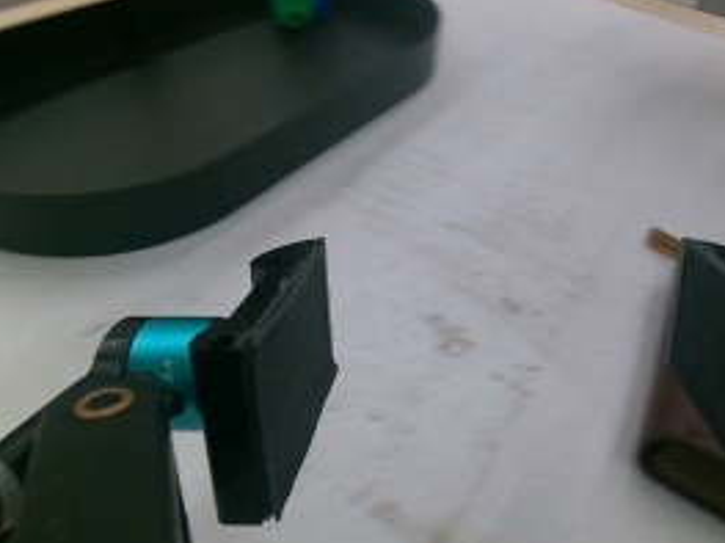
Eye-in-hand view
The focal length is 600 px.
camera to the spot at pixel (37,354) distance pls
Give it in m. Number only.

0.212

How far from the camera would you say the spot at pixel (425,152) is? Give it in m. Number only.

0.307

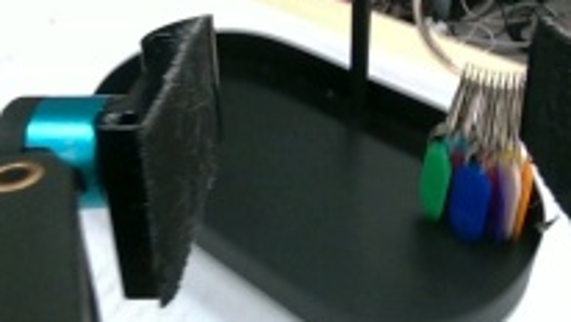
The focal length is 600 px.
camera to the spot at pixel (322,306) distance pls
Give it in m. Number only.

0.280

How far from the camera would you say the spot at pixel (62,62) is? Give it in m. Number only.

0.482

